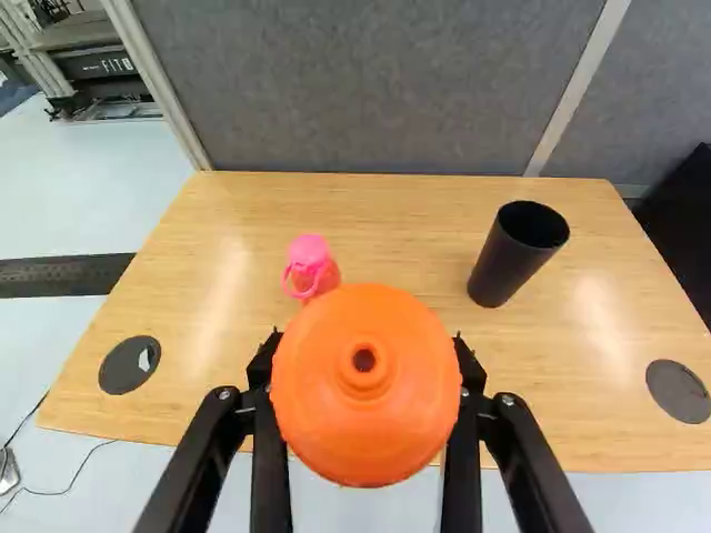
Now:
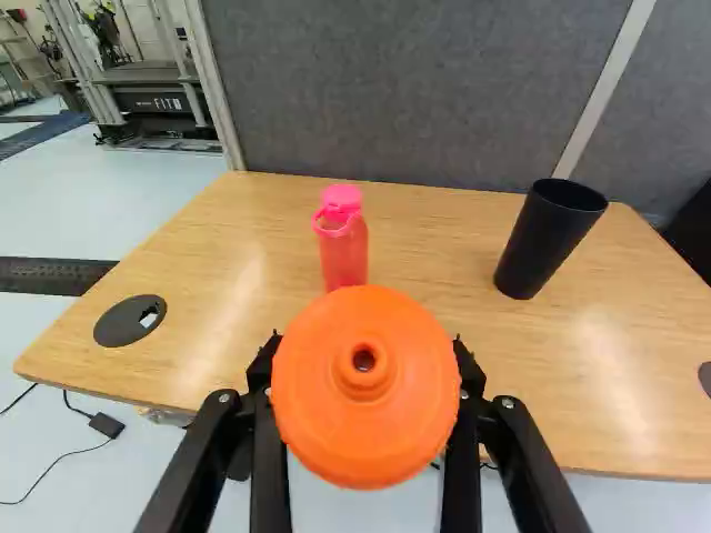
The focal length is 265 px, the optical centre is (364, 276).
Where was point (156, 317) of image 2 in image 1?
[153, 359]
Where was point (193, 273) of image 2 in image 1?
[179, 307]
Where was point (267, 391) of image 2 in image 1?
on the gripper
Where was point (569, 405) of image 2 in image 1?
hidden
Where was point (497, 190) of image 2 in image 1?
[477, 172]
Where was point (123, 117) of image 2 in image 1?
[72, 86]
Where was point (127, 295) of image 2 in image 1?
[122, 338]
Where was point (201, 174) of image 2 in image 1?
[168, 146]
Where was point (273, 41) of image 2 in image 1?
[217, 30]
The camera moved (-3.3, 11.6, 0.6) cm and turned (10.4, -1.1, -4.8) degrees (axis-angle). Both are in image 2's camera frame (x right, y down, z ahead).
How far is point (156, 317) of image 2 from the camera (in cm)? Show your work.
In image 1: (153, 359)
Lens distortion: small
With the camera's turn undone = (153, 359) rotated by (-10.4, 1.1, 4.8) degrees = (138, 394)
Parallax in y = 394 - 317 = 77 px
Pixels from centre = 394 - 276 = 118 px
Depth = (focal length * move down - pixels from centre * move ahead) / parallax = (265 * 11.6 - 118 * 0.6) / 77 = (3074 - 70.8) / 77 = 3003.2 / 77 = 39.0 cm
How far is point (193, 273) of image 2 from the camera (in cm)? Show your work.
In image 1: (179, 307)
Lens distortion: small
With the camera's turn undone = (179, 307) rotated by (-10.4, 1.1, 4.8) degrees = (177, 341)
Parallax in y = 341 - 273 = 68 px
Pixels from centre = 341 - 276 = 65 px
Depth = (focal length * move down - pixels from centre * move ahead) / parallax = (265 * 11.6 - 65 * 0.6) / 68 = (3074 - 39) / 68 = 3035 / 68 = 44.6 cm
